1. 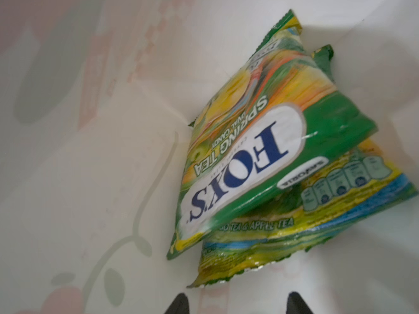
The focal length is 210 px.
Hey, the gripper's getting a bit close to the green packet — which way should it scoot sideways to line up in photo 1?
Right.
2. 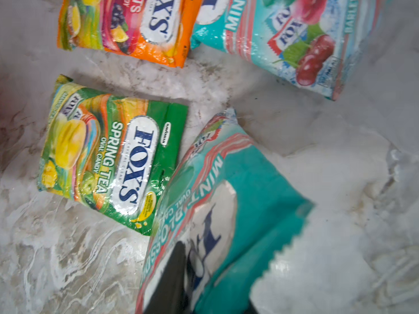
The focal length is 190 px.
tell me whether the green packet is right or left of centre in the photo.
Left.
